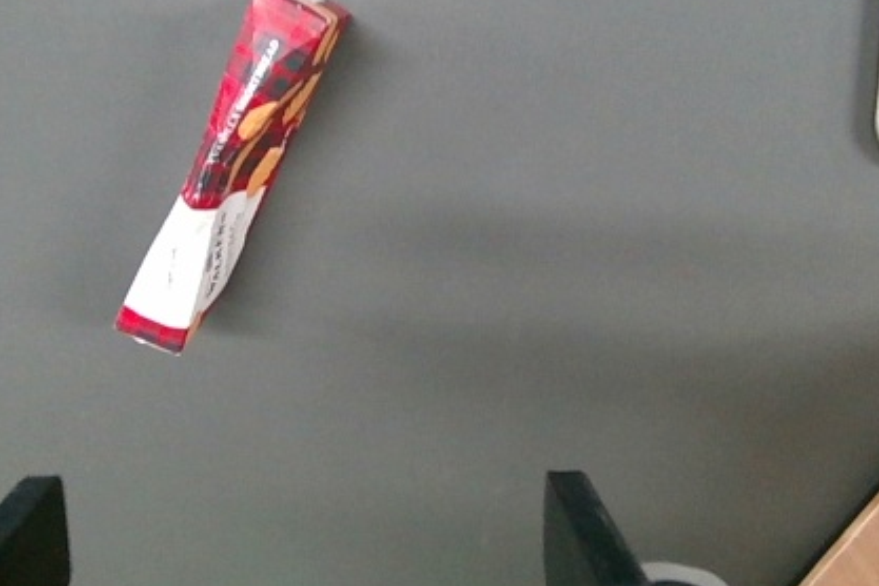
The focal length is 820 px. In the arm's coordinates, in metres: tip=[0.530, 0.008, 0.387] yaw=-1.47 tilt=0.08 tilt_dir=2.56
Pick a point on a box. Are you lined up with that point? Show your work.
Box: pixel (232, 173)
Where the gripper would land: (367, 167)
Error right in the image ≈ -0.069 m
Error up in the image ≈ 0.012 m
Image right, in the arm's axes = (cos(yaw), sin(yaw)) = (cos(-1.47), sin(-1.47)) = (0.101, -0.995)
Image up, in the arm's axes = (-sin(yaw), cos(yaw)) = (0.995, 0.101)
Move = error right × image right + error up × image up = -0.069 × (0.101, -0.995) + 0.012 × (0.995, 0.101) = (0.005, 0.070) m
Target = tip + move = (0.530, 0.008) + (0.005, 0.070) = (0.535, 0.078) m
Length of the move = √(0.005² + 0.070²) = 0.070 m
Lined up (within 0.02 m)? 0.070 ≥ 0.02, so no
